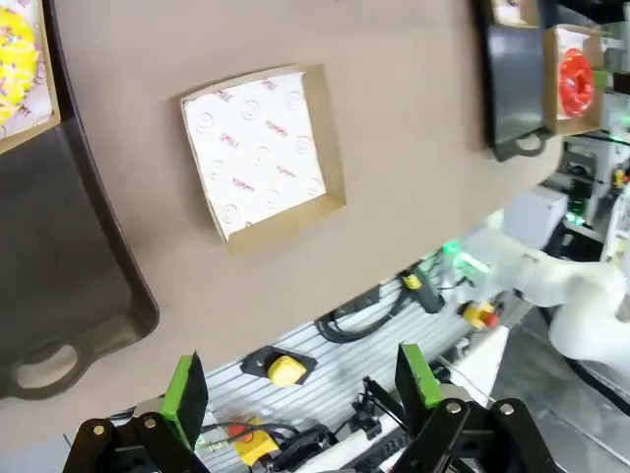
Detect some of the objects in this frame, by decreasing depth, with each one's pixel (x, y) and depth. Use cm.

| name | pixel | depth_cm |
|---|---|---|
| yellow emergency stop button | [482, 316] | 89.4 |
| yellow emergency stop button | [284, 371] | 60.9 |
| yellow emergency stop button | [250, 448] | 59.8 |
| black tray | [512, 60] | 43.8 |
| cardboard box | [591, 120] | 36.0 |
| red donut | [576, 81] | 33.5 |
| cardboard box | [265, 144] | 32.0 |
| black tray | [69, 274] | 26.3 |
| cardboard box | [7, 143] | 18.3 |

